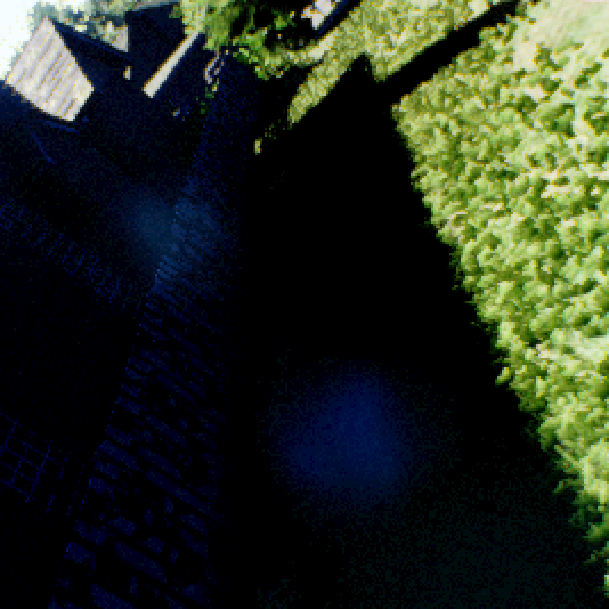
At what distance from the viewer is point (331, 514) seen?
442 cm

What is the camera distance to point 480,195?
5.27 metres

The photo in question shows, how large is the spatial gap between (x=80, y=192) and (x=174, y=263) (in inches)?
254

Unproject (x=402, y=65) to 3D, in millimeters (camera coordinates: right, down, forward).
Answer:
(1298, -3261, 10204)

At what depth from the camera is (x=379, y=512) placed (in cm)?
402

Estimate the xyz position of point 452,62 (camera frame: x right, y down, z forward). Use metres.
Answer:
(1.65, -2.73, 8.52)

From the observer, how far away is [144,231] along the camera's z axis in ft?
47.8

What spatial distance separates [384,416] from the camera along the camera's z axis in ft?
15.2

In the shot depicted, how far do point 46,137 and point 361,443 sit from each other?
12.1 metres

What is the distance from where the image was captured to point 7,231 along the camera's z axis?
39.9 feet

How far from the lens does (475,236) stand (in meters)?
5.12

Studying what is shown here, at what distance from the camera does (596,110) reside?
16.6 ft

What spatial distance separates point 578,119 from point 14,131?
11572 mm

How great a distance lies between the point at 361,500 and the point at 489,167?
2.71 metres

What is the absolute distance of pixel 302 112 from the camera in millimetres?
14027

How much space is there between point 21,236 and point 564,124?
982 centimetres

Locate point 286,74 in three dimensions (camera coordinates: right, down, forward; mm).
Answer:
(-562, -6177, 19822)

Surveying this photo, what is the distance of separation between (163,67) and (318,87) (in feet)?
128
